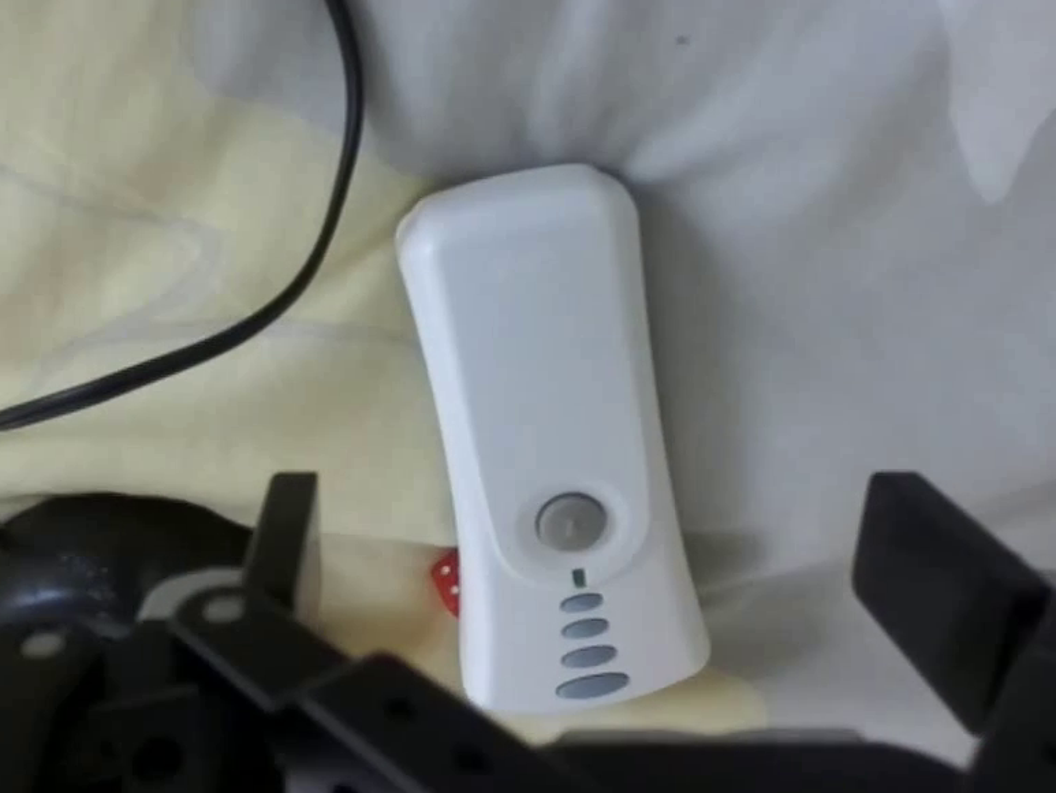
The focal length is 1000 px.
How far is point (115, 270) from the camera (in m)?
0.223
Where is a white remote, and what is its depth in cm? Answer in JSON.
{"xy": [581, 629], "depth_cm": 22.8}
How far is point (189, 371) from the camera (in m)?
0.225
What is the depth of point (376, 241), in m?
0.209
